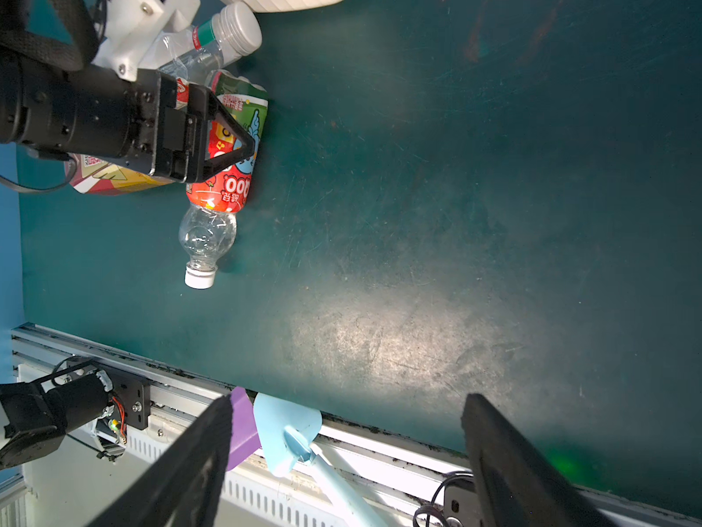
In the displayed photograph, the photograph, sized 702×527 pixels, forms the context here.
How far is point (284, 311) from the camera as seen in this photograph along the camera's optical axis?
1.097 ft

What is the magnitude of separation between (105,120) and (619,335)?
38.2 centimetres

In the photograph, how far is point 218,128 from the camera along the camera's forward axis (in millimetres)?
271

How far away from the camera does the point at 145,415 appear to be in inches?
17.10

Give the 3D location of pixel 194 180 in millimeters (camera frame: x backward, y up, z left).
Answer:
(-213, 59, 117)

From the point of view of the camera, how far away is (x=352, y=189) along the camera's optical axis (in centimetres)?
28.9

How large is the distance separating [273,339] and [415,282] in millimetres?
178

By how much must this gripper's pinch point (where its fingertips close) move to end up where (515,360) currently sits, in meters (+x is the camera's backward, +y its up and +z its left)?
(-0.157, -0.030, -0.139)

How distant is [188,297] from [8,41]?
0.296 metres

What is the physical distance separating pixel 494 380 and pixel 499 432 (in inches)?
8.18

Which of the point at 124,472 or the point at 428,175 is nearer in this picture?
the point at 428,175

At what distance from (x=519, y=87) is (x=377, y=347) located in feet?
0.797

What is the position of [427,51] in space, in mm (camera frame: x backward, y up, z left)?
(-250, 174, -67)

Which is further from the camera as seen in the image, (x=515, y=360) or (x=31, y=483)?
(x=31, y=483)

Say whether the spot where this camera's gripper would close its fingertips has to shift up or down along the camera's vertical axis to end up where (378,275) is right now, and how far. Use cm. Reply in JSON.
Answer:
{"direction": "up", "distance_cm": 3.5}

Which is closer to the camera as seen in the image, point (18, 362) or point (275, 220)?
point (275, 220)

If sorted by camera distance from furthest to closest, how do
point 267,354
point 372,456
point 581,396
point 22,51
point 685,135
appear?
1. point 267,354
2. point 372,456
3. point 581,396
4. point 685,135
5. point 22,51

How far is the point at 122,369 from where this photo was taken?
45.4 centimetres

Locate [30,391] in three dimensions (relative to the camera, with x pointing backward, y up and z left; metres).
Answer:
(-0.383, -0.156, 0.418)

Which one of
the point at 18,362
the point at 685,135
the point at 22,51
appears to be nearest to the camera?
the point at 22,51

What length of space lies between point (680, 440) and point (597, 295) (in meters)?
0.104

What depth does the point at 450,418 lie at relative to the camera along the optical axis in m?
0.280

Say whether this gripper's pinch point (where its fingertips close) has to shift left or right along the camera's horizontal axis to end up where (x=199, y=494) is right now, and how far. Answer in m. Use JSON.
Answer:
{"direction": "left", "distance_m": 0.037}

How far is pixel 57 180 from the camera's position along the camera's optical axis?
0.479 meters

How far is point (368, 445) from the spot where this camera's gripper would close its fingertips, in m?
0.251

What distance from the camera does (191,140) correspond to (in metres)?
0.203

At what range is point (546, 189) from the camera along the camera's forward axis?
0.232 m
